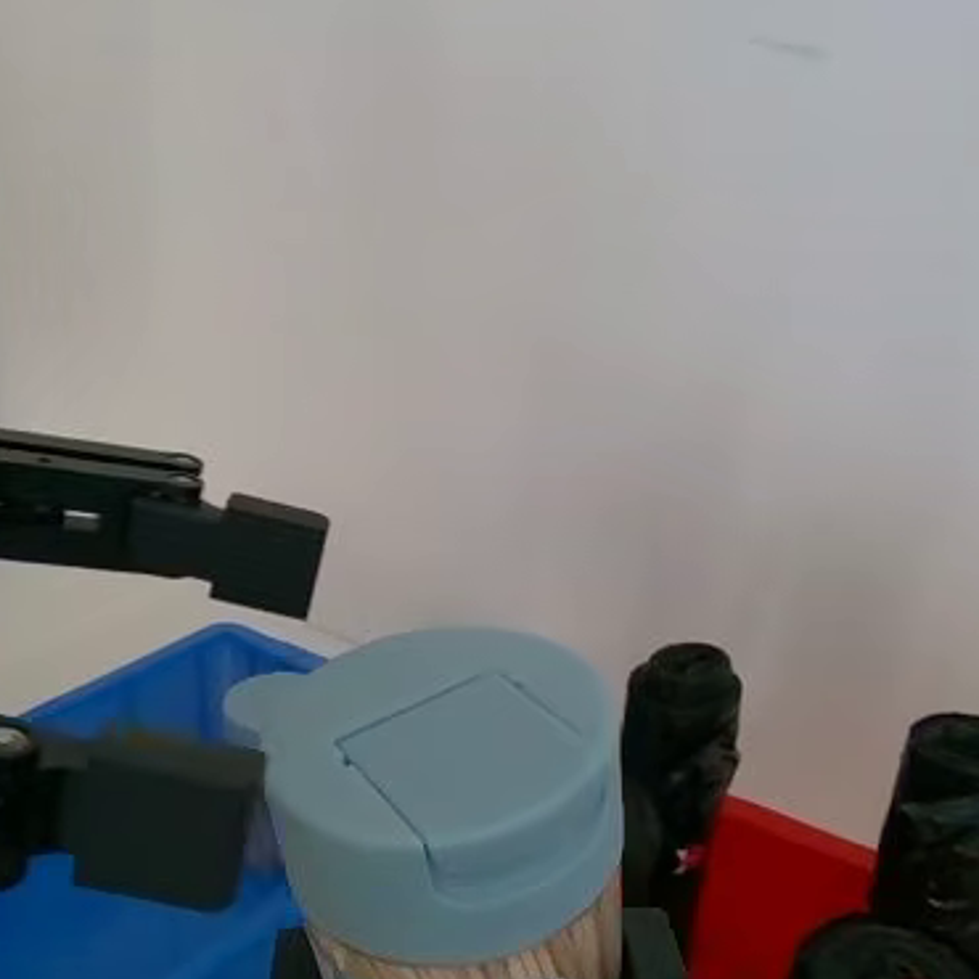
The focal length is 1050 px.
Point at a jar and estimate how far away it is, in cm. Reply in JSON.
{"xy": [445, 758], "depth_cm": 12.6}
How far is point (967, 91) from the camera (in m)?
0.38
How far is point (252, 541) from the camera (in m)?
0.19
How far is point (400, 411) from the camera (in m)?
0.59
